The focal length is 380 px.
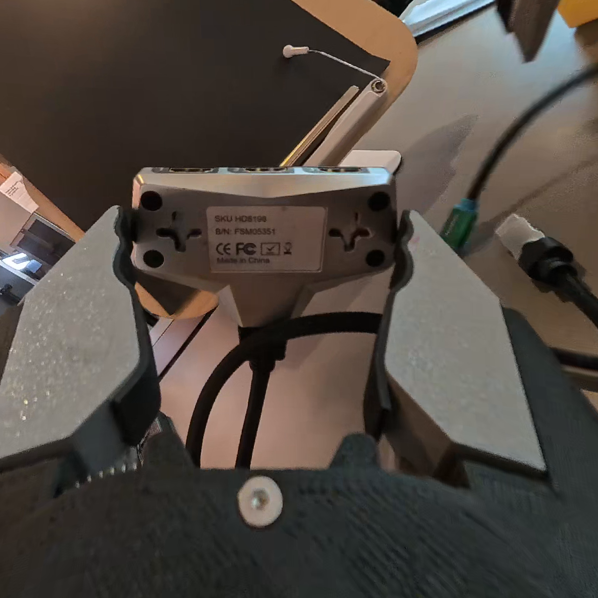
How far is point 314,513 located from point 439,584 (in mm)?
15

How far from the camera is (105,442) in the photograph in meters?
0.067

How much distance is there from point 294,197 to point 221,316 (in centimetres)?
36.5

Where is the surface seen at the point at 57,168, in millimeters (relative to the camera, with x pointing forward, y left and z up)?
(311, 223, 121)

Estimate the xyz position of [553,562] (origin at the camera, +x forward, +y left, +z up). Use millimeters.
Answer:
(57, -32, -32)

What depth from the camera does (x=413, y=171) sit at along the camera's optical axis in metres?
0.360

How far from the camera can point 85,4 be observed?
323 mm

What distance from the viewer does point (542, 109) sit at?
284 millimetres

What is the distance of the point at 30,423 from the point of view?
6.3 cm

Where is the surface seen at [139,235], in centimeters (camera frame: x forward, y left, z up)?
(12.3, 5.6, 2.3)

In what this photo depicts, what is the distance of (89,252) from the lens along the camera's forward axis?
0.097 metres

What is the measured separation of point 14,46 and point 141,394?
460 millimetres

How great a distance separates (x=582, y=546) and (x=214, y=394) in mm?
142

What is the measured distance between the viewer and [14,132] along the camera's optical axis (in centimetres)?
31.5

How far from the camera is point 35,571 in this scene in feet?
0.154

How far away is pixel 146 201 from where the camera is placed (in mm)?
119

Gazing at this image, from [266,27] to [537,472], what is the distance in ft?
1.235

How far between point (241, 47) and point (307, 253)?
28.5 centimetres
